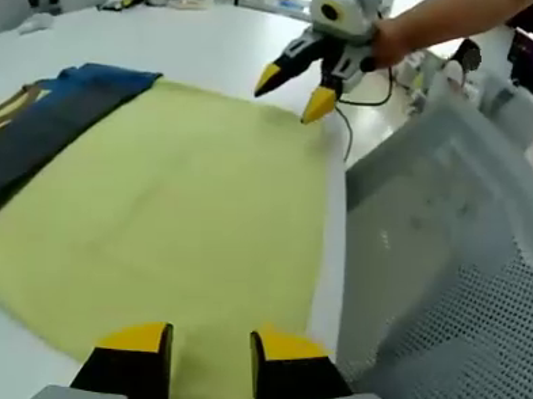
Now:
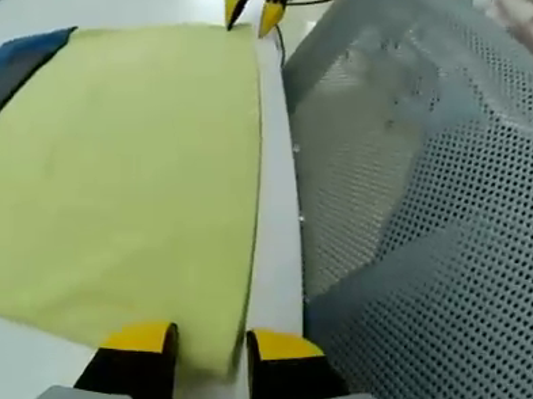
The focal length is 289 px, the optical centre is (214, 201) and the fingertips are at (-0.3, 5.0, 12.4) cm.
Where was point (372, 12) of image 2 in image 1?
[437, 143]
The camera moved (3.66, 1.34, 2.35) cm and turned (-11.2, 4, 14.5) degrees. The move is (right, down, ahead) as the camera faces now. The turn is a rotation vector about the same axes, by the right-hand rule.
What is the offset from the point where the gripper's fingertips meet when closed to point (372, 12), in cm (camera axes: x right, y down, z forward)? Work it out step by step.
Match in image 1: (437, 143)
Lens distortion: too large to triangulate
Depth ≈ 17.0 cm
Right of the camera ≈ 12.7 cm
Down from the camera ≈ -15.2 cm
From the fingertips = (right, down, depth) - fingertips = (12.7, -15.2, 17.0) - (-0.3, 5.0, 12.4) = (13.0, -20.2, 4.6) cm
Between the fingers? no
